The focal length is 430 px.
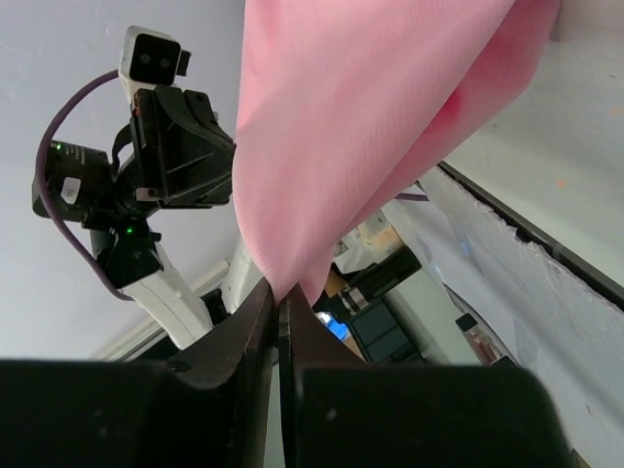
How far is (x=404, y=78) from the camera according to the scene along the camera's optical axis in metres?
0.117

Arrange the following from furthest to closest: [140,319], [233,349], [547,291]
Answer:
[140,319] > [547,291] > [233,349]

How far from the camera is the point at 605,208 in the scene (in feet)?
0.550

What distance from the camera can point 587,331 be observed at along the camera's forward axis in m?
0.273

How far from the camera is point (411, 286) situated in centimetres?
274.7

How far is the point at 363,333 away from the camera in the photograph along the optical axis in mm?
2736

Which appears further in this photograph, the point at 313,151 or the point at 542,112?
the point at 542,112

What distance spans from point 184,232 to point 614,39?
873 mm

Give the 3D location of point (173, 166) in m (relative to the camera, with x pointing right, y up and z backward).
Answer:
(-0.113, 0.055, -0.345)

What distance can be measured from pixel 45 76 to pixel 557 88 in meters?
0.740

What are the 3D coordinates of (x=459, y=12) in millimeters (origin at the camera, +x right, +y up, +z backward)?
(38, 56, -110)

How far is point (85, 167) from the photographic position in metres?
0.377

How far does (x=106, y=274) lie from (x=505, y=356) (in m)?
0.650

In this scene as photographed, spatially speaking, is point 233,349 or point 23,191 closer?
point 233,349

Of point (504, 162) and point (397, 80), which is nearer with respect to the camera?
point (397, 80)

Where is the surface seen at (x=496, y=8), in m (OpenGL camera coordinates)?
(0.045, 0.055, -0.106)

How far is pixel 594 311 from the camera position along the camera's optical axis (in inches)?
9.13

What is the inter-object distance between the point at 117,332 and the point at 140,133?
2.498ft

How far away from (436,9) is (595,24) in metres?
0.043

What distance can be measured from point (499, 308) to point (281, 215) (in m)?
0.509

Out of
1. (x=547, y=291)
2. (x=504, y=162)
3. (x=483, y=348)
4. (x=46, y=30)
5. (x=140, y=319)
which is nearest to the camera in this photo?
(x=504, y=162)

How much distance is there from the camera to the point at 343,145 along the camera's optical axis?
0.122 meters

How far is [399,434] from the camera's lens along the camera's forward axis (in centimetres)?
3.1
